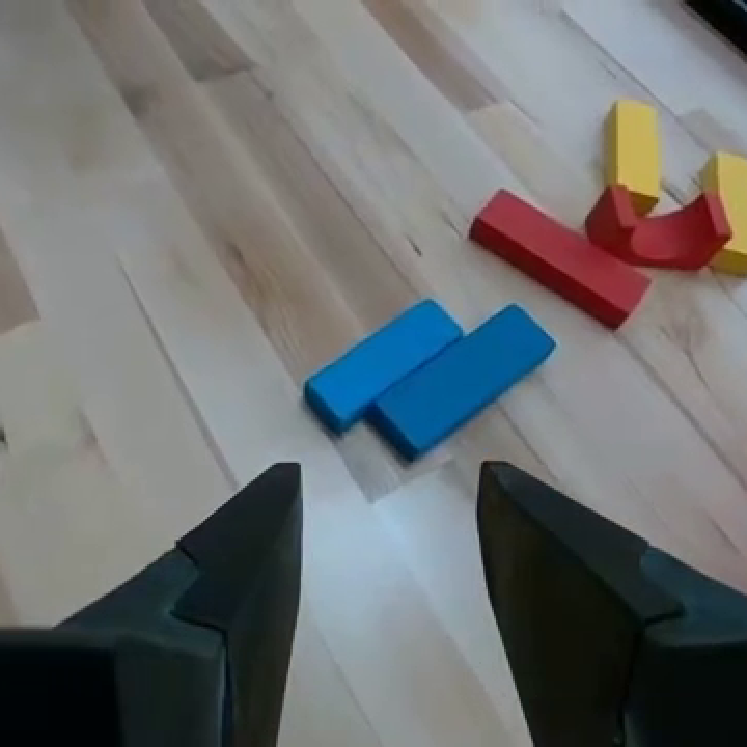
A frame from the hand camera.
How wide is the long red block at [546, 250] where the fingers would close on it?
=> 31 mm
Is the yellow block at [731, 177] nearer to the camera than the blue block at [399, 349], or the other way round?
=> The blue block
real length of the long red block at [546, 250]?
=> 88 mm
